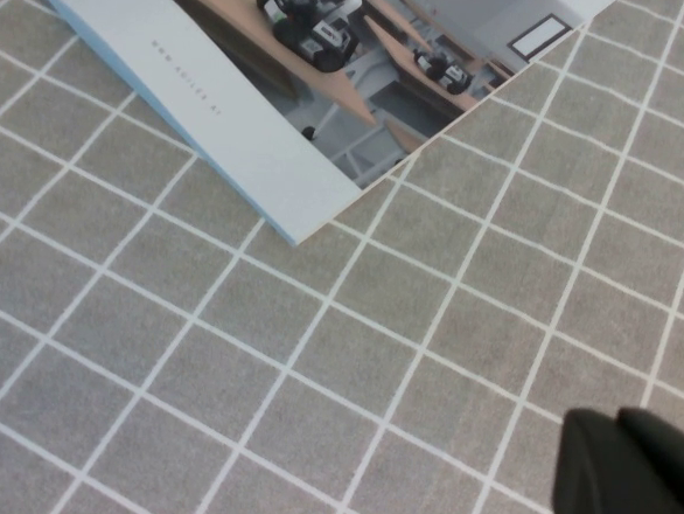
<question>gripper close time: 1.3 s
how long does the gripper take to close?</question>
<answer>1.3 s</answer>
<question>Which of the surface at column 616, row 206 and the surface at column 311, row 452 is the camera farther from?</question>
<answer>The surface at column 616, row 206 is farther.</answer>
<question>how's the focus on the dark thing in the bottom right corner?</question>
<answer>blurry, out of focus</answer>
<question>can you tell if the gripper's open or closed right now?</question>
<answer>Not for sure, only a dark blurry part of what's probably the gripper shows in the bottom right corner.</answer>
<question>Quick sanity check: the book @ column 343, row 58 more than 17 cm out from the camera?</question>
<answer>Yep.</answer>
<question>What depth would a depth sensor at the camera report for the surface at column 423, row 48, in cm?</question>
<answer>It's about 41.0 cm away.</answer>
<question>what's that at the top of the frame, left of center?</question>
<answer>a printed booklet or box with robot pictures on it</answer>
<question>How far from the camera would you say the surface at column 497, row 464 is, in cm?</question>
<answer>30.1 cm from the camera.</answer>
